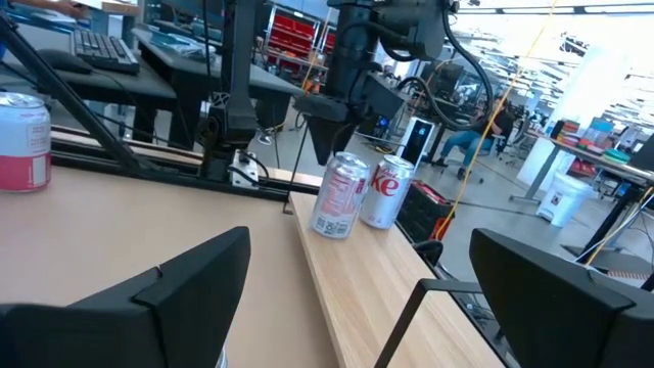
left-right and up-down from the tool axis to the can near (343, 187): 0.006 metres to the right; 0.114 metres down
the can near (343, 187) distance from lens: 0.477 metres
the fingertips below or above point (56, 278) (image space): above
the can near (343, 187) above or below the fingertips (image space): above
